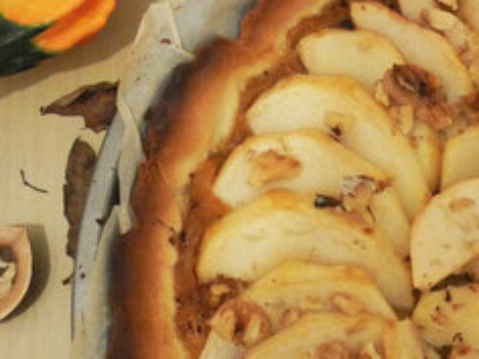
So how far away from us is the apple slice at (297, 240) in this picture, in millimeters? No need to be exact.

463 mm

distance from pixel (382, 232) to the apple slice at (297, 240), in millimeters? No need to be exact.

28 mm

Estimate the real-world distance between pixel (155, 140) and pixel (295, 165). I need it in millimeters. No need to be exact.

49 mm

